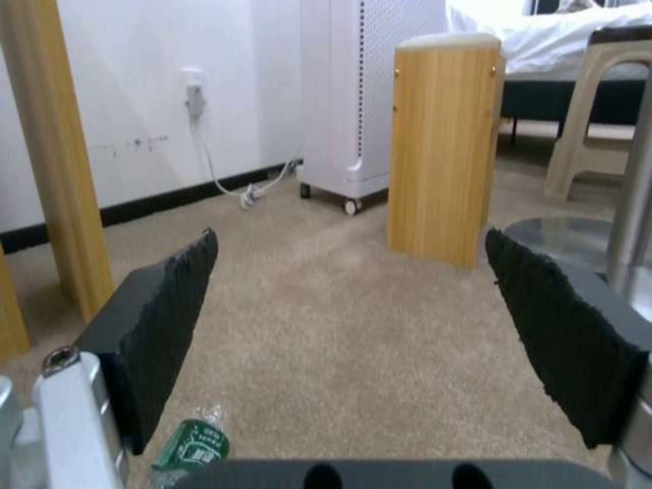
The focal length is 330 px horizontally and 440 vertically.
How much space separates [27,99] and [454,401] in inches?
30.92

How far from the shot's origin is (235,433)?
443mm

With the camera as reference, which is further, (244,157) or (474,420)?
(244,157)

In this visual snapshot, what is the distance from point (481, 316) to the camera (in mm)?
644

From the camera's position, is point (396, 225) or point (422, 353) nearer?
point (422, 353)

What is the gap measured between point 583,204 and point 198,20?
4.909ft

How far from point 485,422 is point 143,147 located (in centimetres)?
120.1

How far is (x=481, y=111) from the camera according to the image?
713mm

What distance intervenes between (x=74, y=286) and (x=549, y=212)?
134.6 cm

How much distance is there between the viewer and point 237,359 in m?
0.562

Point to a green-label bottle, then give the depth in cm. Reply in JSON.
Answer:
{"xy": [193, 445], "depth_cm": 37.4}

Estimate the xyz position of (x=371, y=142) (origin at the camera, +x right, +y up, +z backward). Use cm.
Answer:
(14.6, 24.7, -111.4)

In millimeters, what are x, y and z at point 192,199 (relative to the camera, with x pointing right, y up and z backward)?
(-536, 125, -1317)

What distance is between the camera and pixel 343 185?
3.739ft

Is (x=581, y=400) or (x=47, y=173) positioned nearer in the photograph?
(x=581, y=400)

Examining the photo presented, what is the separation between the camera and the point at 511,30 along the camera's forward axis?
170.0cm

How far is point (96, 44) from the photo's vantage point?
40.05 inches

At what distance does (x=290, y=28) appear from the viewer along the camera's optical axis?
5.018 feet
